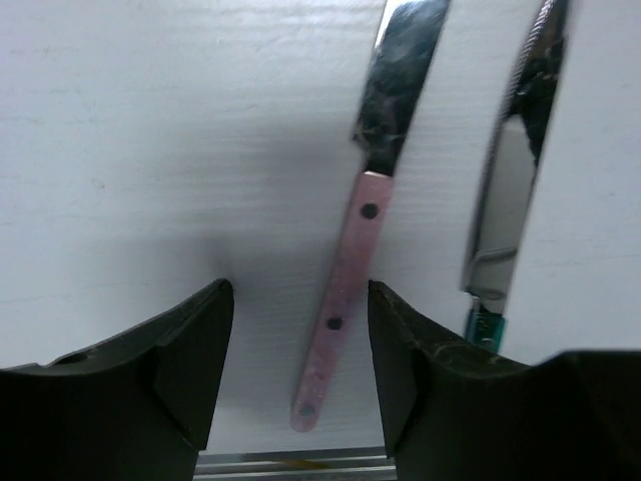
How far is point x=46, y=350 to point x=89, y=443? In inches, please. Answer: Around 5.0 inches, point to point.
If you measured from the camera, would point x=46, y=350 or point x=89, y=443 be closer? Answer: Point x=89, y=443 is the nearer one.
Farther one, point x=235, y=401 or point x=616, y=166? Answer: Point x=235, y=401.
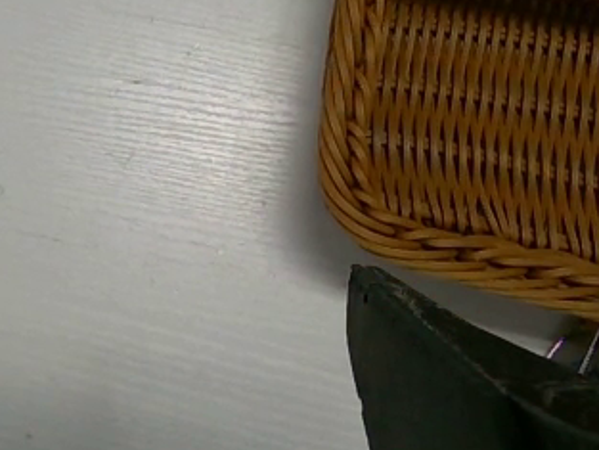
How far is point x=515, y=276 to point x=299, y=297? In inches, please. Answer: Around 3.5 inches, point to point.
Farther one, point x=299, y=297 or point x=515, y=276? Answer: Point x=299, y=297.
